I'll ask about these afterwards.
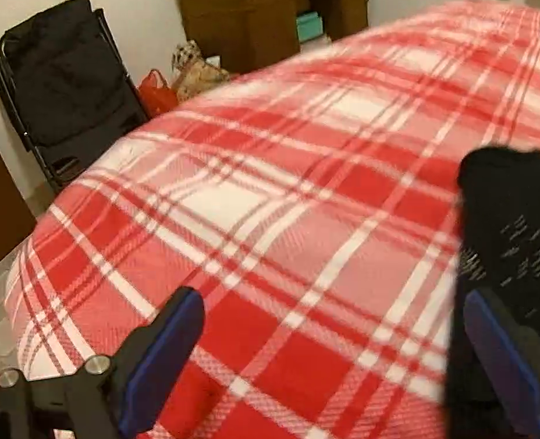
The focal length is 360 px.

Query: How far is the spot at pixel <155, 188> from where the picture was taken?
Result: About 24.4 centimetres.
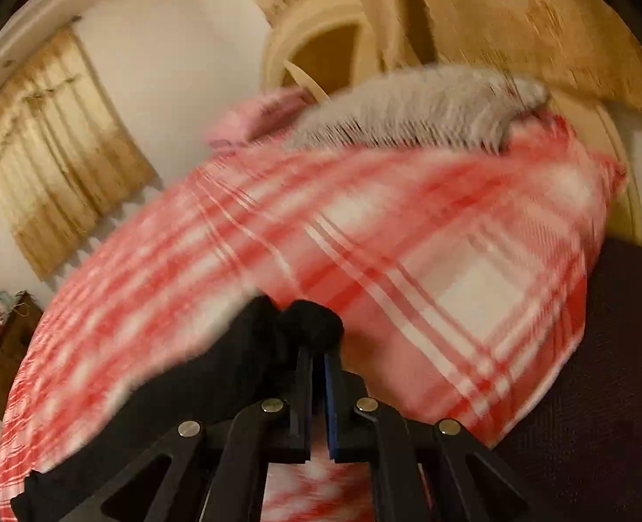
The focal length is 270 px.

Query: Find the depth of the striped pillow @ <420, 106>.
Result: The depth is 39.1 centimetres.
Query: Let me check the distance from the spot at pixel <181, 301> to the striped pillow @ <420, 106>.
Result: It comes to 49.8 centimetres.
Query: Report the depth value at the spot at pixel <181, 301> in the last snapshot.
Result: Depth: 34.3 centimetres.
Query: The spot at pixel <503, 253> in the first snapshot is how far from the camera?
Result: I'd say 14.4 centimetres.
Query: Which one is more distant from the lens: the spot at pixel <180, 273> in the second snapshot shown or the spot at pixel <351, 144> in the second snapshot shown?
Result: The spot at pixel <351, 144> in the second snapshot shown is the farther one.
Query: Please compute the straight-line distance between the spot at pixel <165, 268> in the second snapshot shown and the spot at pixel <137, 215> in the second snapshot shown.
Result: It's about 89.1 centimetres.
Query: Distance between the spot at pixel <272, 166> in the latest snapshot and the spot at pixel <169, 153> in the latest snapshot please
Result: approx 181.0 centimetres
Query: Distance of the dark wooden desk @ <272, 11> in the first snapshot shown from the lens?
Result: I'd estimate 152.7 centimetres.
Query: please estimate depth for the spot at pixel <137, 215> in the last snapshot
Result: Depth: 107.4 centimetres.
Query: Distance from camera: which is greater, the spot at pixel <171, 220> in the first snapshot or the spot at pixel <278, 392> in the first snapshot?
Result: The spot at pixel <171, 220> in the first snapshot is deeper.
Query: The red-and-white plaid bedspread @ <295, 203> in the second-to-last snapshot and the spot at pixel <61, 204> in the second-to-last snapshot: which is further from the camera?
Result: The spot at pixel <61, 204> in the second-to-last snapshot is the more distant one.
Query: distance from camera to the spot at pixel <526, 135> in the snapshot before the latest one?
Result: Its depth is about 25.2 centimetres.
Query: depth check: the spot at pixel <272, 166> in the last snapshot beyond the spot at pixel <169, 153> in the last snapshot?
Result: no
